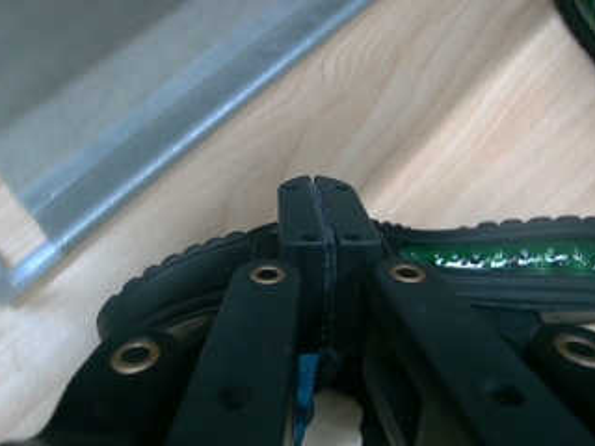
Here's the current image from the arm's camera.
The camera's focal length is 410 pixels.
From this vantage point, how far off is the point at (38,77)? 9 inches from the camera.
What's the z-distance of the point at (233,51) from the camera? The depth is 9 inches.
The point at (519,207) vs the point at (575,298): is the first one farther from the camera? Yes or no? Yes
Does the point at (571,305) or the point at (408,324) sit farther from the camera? The point at (571,305) lies farther out.
How much distance separates the camera from the point at (257,110)? Depth: 9 inches.
